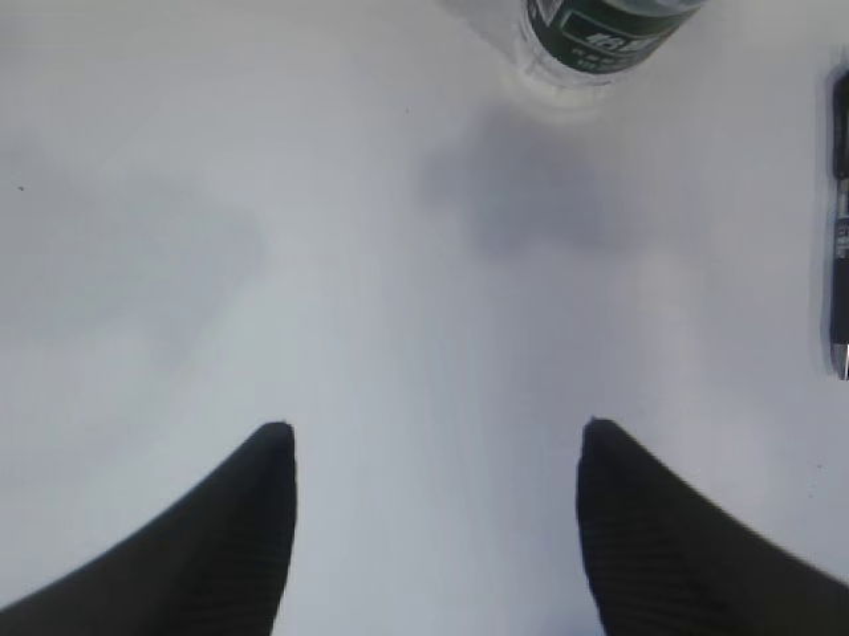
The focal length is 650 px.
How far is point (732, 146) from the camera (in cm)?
27.9
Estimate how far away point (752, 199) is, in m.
0.280
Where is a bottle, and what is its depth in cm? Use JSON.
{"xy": [579, 47], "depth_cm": 22.9}
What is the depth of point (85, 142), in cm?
26.4
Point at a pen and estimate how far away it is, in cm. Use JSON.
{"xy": [841, 89], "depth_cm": 28.0}
